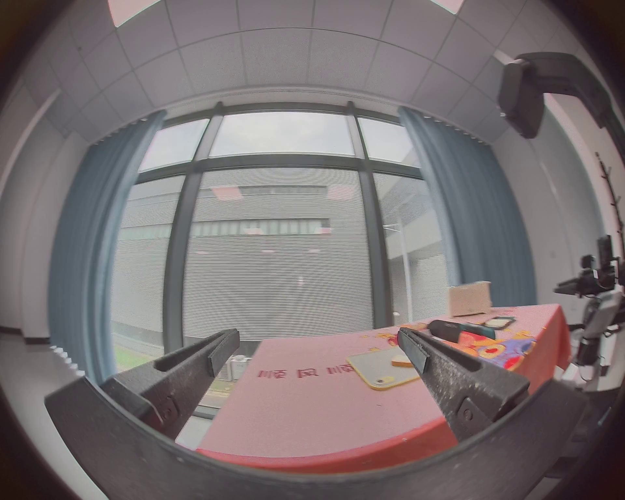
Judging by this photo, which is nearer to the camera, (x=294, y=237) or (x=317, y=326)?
(x=317, y=326)

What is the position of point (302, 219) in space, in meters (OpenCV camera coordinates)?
(-0.077, -0.228, 1.269)

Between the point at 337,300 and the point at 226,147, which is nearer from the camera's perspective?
the point at 337,300

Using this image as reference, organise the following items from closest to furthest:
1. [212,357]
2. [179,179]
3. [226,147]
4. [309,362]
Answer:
[212,357], [309,362], [179,179], [226,147]

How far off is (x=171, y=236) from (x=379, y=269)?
147.8 cm

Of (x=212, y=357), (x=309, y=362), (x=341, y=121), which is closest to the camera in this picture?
(x=212, y=357)

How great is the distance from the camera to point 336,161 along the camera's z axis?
137.6 centimetres

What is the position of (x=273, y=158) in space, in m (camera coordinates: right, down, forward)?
(-0.326, -0.774, 1.304)

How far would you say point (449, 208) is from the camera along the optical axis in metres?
1.117

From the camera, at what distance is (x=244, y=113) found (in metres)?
1.487

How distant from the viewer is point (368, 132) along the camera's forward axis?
4.824 ft

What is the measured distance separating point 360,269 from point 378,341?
0.714m

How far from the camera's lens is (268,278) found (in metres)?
1.150

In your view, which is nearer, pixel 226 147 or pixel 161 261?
pixel 161 261

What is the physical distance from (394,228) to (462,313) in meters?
0.752

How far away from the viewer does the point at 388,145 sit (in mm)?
1457

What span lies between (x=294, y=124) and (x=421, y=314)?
2.073 meters

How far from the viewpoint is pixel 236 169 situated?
4.282 feet

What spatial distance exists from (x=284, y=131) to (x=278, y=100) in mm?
498

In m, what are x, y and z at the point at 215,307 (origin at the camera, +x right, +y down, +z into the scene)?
(-0.680, 0.406, 1.066)

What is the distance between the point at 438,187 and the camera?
1.179 m

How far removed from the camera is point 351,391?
10.36 inches

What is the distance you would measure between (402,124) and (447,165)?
2.479 ft
